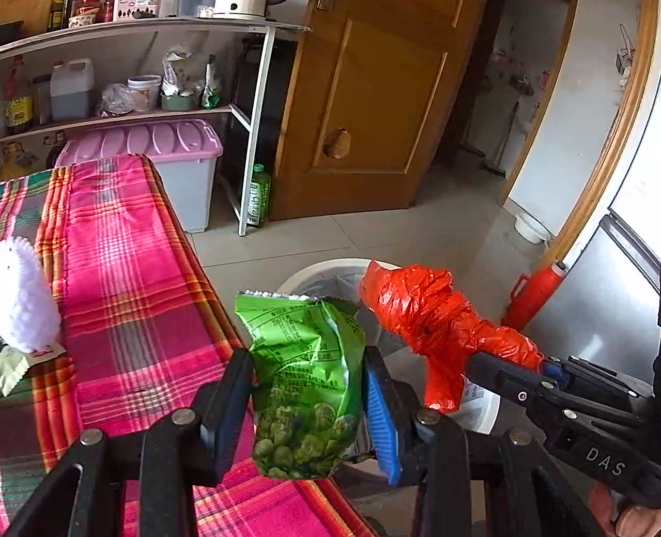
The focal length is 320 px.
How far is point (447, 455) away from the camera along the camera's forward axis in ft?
0.206

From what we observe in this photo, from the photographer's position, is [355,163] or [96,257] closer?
[96,257]

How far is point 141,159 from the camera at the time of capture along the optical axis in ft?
1.142

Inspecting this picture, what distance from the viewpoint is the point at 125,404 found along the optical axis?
13.9 cm

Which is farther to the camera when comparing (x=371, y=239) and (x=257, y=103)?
(x=371, y=239)

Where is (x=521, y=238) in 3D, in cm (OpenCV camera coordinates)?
(129.9, -20.8, 187.5)

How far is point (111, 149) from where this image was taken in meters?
0.749

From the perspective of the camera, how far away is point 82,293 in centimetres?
18.0

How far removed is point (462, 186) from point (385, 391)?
2492mm

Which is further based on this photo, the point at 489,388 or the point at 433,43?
the point at 433,43

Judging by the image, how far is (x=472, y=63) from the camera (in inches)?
83.66

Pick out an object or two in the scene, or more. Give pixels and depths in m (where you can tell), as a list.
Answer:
- white wad [21,306]
- counter [127,279]: 0.203 m
- pale wrapper [6,362]
- green bag [305,383]: 0.101 m

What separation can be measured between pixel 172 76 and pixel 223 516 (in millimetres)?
1109

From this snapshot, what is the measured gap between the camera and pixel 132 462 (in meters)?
0.057

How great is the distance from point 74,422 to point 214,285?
0.804m

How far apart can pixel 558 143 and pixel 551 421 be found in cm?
239.1

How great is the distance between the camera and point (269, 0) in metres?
0.615

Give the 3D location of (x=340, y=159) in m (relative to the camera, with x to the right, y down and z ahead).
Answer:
(0.042, -0.418, 1.180)
